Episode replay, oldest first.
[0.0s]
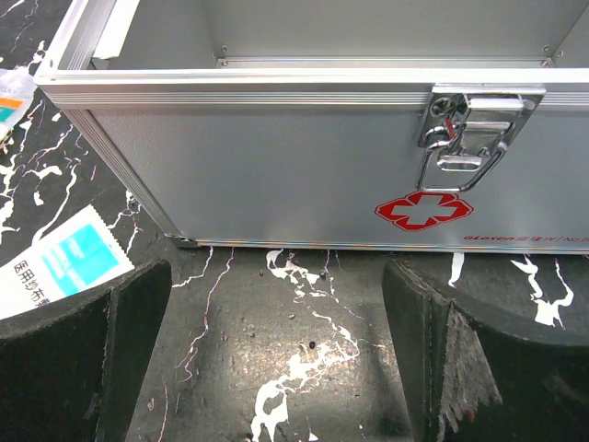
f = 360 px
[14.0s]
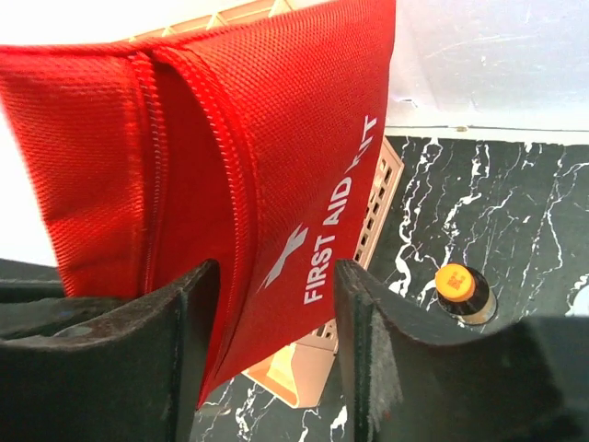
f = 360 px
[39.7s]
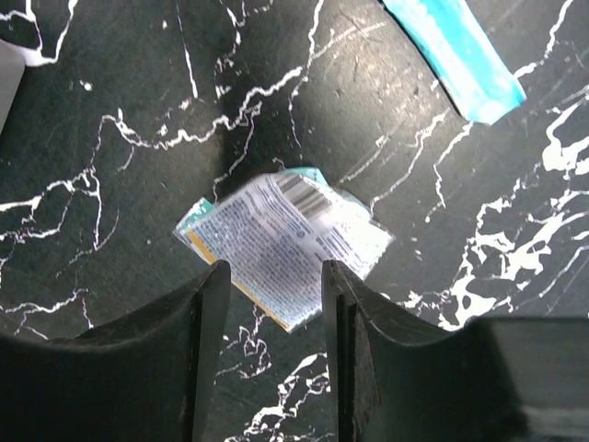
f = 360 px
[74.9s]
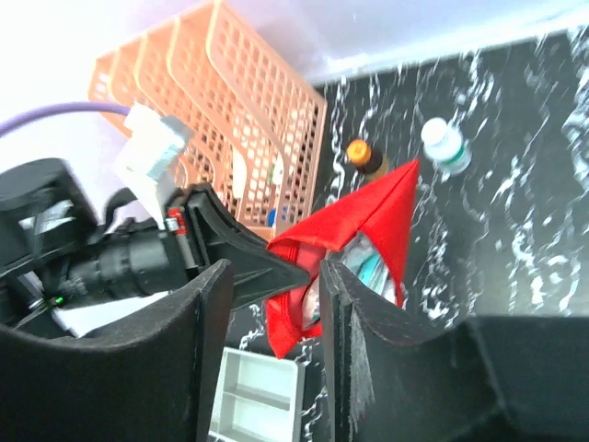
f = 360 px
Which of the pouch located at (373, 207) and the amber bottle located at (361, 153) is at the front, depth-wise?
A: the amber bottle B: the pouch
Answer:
B: the pouch
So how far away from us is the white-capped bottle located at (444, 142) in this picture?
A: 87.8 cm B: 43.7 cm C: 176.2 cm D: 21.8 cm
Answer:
B: 43.7 cm
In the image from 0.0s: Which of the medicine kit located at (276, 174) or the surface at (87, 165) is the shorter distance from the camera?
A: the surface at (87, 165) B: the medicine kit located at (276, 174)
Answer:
B: the medicine kit located at (276, 174)
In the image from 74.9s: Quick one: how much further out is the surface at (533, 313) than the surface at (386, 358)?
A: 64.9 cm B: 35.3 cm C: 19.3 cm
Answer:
B: 35.3 cm
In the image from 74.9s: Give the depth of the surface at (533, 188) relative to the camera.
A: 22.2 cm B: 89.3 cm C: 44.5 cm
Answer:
C: 44.5 cm
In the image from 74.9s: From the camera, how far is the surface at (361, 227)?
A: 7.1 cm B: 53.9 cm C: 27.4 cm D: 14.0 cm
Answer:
C: 27.4 cm
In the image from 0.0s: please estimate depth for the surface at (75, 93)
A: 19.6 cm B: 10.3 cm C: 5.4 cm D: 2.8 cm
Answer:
B: 10.3 cm
